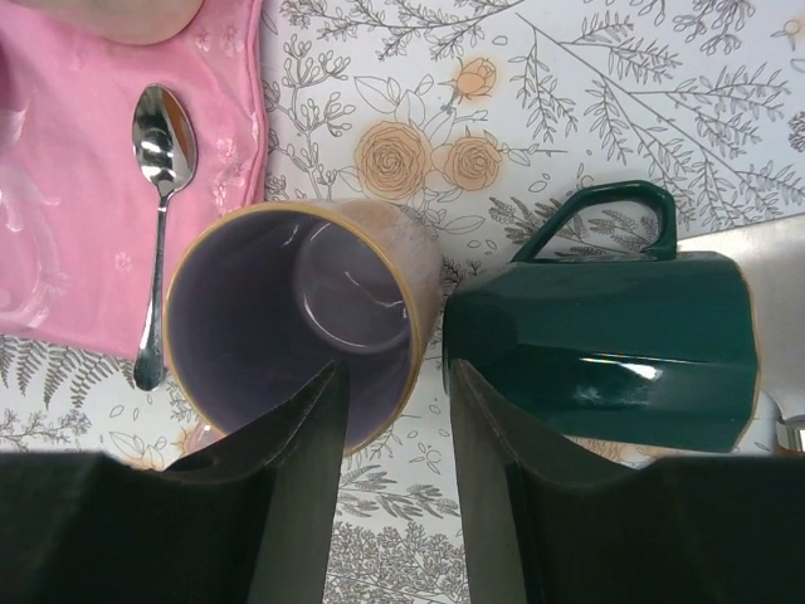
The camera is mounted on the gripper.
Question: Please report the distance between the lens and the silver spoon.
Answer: about 24.8 centimetres

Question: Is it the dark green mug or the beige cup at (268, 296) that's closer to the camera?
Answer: the dark green mug

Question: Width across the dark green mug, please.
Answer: about 10.7 centimetres

